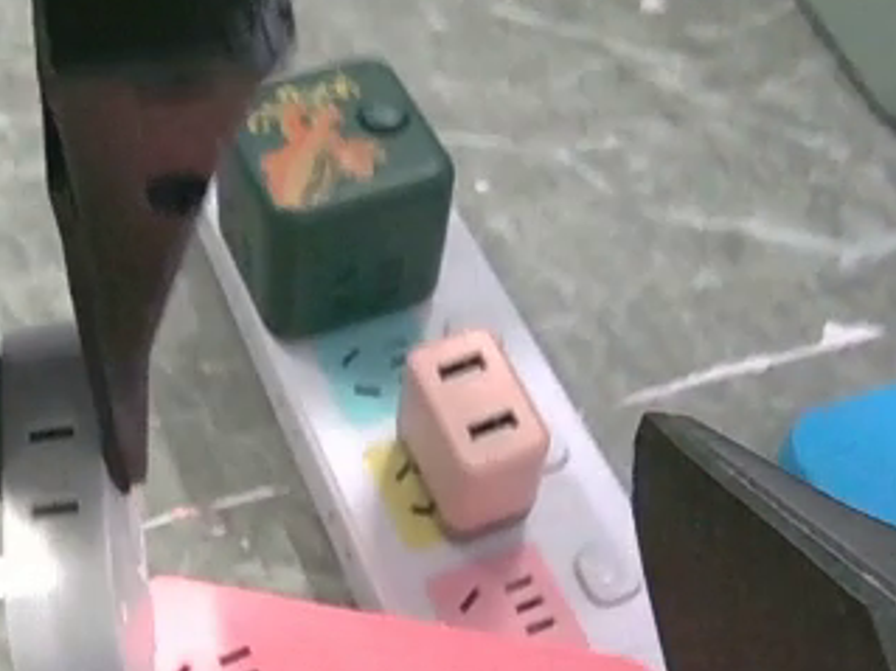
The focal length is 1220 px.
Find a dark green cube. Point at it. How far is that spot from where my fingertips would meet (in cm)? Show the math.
Where the fingertips would meet: pixel (281, 442), depth ≈ 14.9 cm
Dark green cube: pixel (335, 183), depth ≈ 33.2 cm
Ahead = object depth − fingertip depth = 33.2 − 14.9 = 18.3 cm
Right of the fingertips ≈ 0.8 cm
Down from the fingertips ≈ -4.7 cm
Straight-line distance = √(ahead² + right² + down²) = √(18.3² + 0.8² + (-4.7)²) = 18.9 cm
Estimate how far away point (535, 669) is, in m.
0.279
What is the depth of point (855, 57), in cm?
49.0
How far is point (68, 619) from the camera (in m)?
0.180
